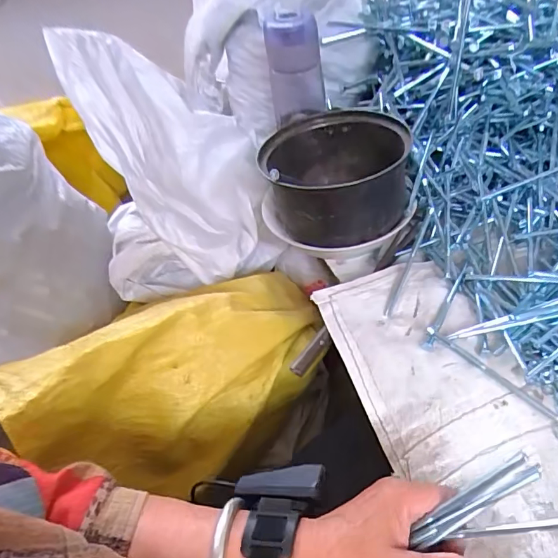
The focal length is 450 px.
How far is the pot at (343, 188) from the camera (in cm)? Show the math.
Endpoints: (256, 158), (408, 158)
Actual size ≈ 18.0 cm
Size in the image = 408 - 256 = 152 px
Depth = focal length * actual size / size in the image = 450 * 18.0 / 152 = 53.3 cm
